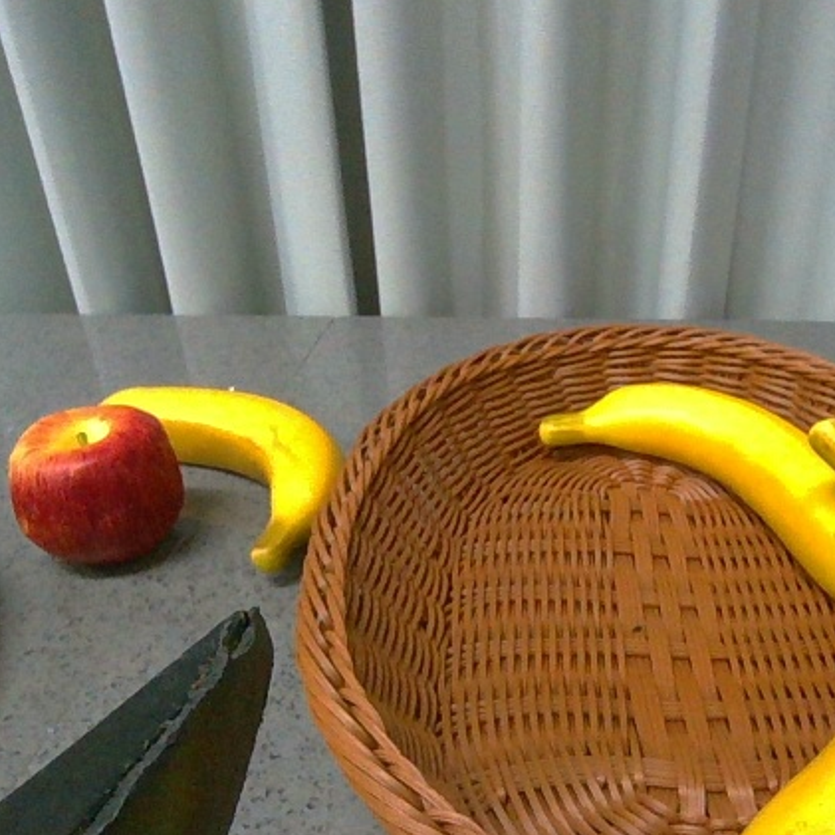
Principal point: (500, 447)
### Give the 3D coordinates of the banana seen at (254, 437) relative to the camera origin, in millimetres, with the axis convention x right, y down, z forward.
-123, -5, 395

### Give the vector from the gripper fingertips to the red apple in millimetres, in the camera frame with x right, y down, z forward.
-180, -10, 233

